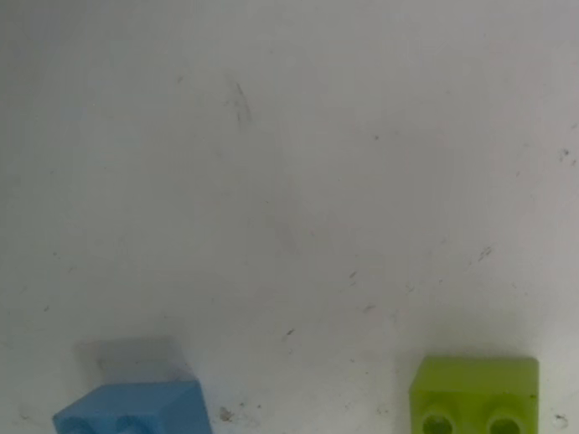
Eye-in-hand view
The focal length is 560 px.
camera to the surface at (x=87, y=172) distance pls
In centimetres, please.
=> Approx. 18 centimetres.
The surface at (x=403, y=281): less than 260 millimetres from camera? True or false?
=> True.
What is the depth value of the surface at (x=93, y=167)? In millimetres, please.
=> Approx. 175 millimetres.
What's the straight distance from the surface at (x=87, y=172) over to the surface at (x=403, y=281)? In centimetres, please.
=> Approx. 9 centimetres.
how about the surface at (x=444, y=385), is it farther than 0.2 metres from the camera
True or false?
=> False.
